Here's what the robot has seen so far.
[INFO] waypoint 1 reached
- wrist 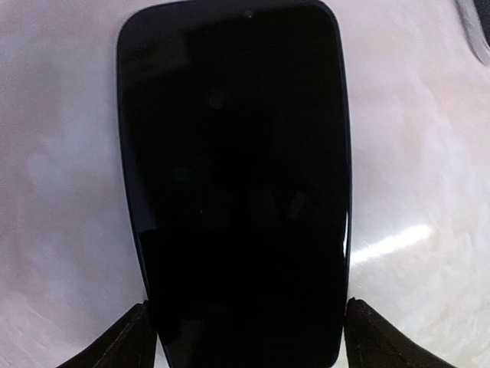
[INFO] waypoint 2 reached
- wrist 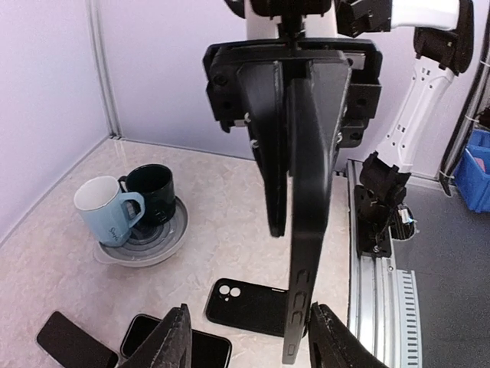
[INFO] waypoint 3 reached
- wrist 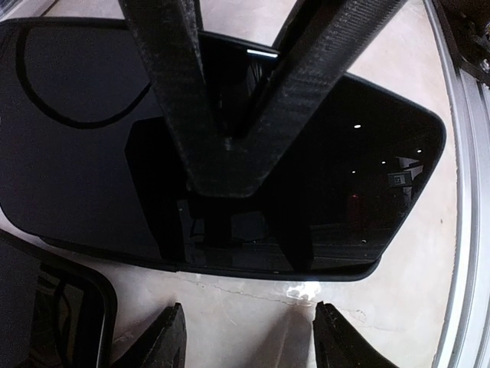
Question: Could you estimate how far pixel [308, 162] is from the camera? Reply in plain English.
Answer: Pixel [308, 162] lies at roughly 7.5 centimeters from the camera.

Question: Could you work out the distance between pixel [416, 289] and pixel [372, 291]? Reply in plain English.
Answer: The actual distance between pixel [416, 289] and pixel [372, 291] is close to 2.8 centimeters.

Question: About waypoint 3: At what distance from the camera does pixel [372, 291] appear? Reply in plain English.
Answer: Measured from the camera, pixel [372, 291] is 10.7 centimeters away.

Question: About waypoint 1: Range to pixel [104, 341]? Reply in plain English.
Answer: In camera coordinates, pixel [104, 341] has a depth of 6.3 centimeters.

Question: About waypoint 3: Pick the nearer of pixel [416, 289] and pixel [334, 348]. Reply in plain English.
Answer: The nearer to the camera, of pixel [416, 289] and pixel [334, 348], is pixel [334, 348].

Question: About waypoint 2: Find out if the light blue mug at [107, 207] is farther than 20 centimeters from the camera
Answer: yes

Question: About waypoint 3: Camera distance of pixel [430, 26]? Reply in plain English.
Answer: From the look of it, pixel [430, 26] is 17.3 centimeters from the camera.

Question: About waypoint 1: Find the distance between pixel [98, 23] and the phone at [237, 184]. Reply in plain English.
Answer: The straight-line distance between pixel [98, 23] and the phone at [237, 184] is 7.9 centimeters.

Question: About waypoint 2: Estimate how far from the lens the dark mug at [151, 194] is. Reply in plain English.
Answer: Along the camera's viewing axis, the dark mug at [151, 194] is 43.4 centimeters out.

